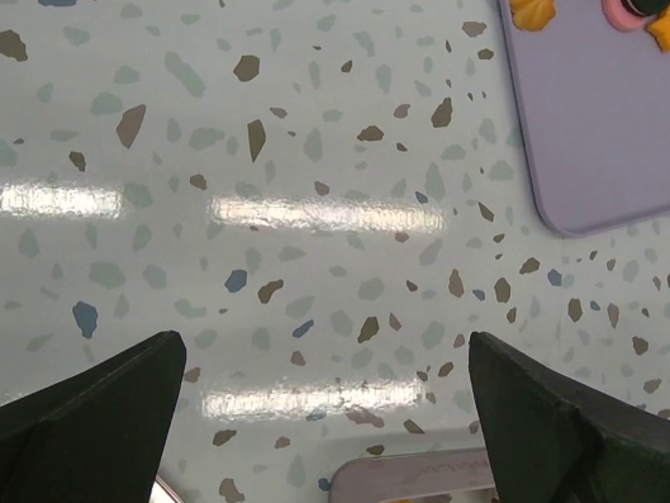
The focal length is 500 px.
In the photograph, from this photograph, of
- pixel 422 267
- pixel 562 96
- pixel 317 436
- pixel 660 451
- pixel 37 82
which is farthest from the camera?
pixel 562 96

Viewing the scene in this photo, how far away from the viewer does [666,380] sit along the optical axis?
16.42 inches

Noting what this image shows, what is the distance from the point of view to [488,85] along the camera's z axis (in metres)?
0.366

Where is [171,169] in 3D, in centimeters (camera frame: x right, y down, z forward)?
(-9.9, -5.0, 30.3)

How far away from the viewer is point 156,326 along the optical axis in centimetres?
30.0

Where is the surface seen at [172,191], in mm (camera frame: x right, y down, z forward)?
(-98, -36, 303)

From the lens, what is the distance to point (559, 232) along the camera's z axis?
0.379 metres

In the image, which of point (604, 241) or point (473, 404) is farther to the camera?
point (604, 241)

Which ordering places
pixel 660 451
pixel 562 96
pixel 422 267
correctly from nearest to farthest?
pixel 660 451, pixel 422 267, pixel 562 96

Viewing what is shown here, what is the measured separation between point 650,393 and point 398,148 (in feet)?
1.007

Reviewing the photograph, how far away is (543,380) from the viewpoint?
99 mm

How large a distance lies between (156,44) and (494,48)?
0.783ft

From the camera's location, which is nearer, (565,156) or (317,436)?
(317,436)

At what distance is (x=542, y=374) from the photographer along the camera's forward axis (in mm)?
104

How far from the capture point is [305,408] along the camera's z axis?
0.326 metres

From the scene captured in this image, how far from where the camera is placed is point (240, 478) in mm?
313

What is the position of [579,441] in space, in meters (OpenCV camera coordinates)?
(0.040, 0.031, 0.078)

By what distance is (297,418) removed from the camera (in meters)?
0.324

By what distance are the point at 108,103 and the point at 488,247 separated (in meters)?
0.271

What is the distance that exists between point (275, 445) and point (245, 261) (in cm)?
12.1

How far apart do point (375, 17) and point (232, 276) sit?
7.96 inches

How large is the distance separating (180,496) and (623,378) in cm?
35.6

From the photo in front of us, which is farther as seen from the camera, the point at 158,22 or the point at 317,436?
the point at 317,436
